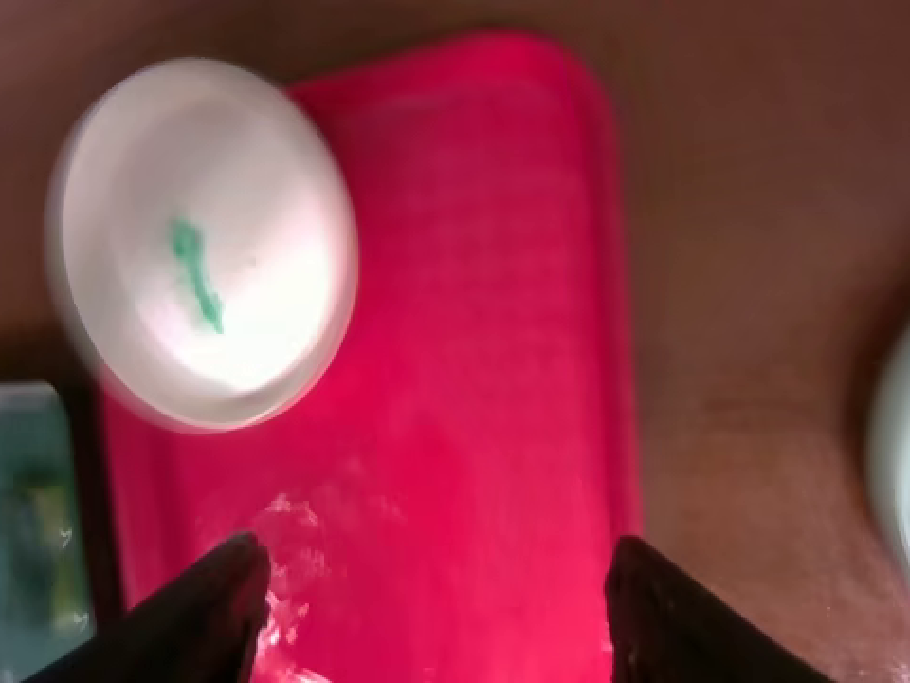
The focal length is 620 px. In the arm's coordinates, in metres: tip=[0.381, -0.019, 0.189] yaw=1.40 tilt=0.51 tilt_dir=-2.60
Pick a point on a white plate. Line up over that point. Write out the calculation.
White plate: at (200, 217)
Where the gripper would land: (583, 395)
Gap right in the picture ≈ -0.212 m
Gap up in the picture ≈ 0.089 m
Picture right, in the arm's axes = (cos(yaw), sin(yaw)) = (cos(1.40), sin(1.40)) = (0.170, 0.985)
Picture up, in the arm's axes = (-sin(yaw), cos(yaw)) = (-0.985, 0.170)
Move = gap right × picture right + gap up × picture up = -0.212 × (0.170, 0.985) + 0.089 × (-0.985, 0.170) = (-0.124, -0.194) m
Goal = tip + move = (0.381, -0.019) + (-0.124, -0.194) = (0.257, -0.213) m
Distance to move = √((-0.124)² + (-0.194)²) = 0.230 m
Lined up to begin with (within 0.02 m)? 0.230 ≥ 0.02, so no
